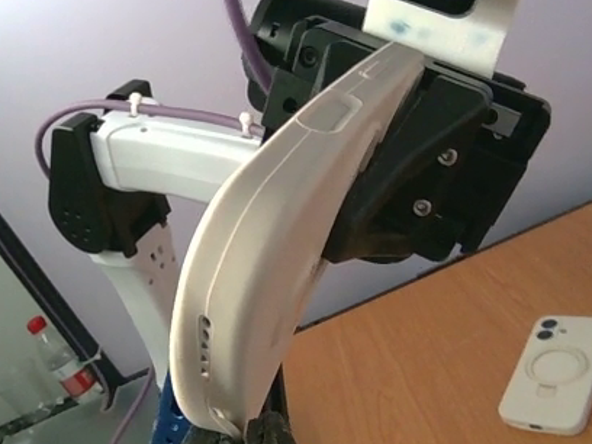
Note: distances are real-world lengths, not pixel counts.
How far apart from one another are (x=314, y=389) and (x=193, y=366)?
68.4 centimetres

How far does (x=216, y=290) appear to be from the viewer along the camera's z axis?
8.0cm

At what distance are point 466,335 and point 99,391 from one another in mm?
611

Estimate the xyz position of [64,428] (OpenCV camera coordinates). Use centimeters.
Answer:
(-39.2, 35.1, 91.3)

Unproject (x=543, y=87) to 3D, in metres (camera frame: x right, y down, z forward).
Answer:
(0.344, -0.187, 0.838)

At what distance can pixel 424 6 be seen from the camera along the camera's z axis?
197mm

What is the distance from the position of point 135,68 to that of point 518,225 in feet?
2.04

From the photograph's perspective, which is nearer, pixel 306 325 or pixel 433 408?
pixel 433 408

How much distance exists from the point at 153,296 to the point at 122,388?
1.715 ft

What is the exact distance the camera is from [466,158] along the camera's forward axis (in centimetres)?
20.9

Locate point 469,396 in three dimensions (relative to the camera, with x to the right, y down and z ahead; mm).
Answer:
(183, 186, 616)

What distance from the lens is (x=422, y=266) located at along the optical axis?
0.92 meters

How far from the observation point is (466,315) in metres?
0.73

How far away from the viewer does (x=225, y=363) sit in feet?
0.26

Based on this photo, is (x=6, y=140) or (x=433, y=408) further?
(x=6, y=140)

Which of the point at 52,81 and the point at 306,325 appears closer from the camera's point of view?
the point at 52,81

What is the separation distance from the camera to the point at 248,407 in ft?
0.27

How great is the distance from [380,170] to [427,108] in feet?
0.10

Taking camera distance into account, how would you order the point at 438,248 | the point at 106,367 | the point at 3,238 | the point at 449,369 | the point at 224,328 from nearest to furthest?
the point at 224,328
the point at 438,248
the point at 449,369
the point at 3,238
the point at 106,367

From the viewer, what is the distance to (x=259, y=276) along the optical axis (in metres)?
0.08

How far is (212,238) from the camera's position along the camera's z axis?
0.08 metres

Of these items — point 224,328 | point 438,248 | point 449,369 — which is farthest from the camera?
point 449,369

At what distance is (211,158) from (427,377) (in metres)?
0.42
